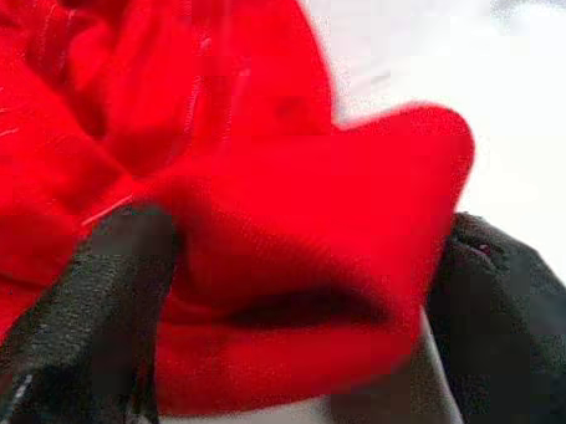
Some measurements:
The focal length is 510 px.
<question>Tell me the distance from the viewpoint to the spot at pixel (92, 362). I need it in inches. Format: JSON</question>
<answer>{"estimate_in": 2.4}</answer>
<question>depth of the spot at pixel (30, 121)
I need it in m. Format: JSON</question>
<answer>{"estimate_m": 0.114}</answer>
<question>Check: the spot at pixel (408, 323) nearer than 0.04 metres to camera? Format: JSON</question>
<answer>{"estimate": false}</answer>
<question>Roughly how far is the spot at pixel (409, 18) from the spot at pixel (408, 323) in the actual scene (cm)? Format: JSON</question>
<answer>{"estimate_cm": 12.4}</answer>
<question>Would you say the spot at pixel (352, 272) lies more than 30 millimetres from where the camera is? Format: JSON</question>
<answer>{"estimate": true}</answer>
